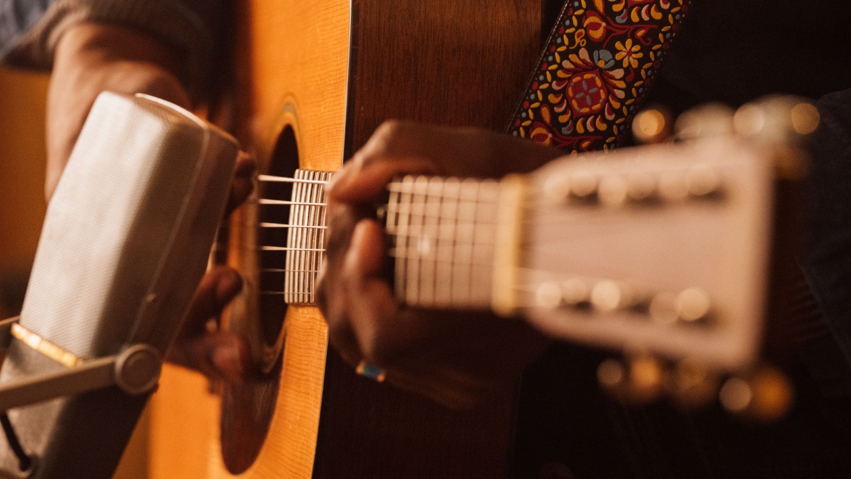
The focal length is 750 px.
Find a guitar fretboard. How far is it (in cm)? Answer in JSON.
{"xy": [443, 239], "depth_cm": 26.3}
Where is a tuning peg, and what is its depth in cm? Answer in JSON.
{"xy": [777, 119], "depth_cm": 19.4}
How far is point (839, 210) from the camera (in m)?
0.306
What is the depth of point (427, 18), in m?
0.389
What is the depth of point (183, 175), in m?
0.329
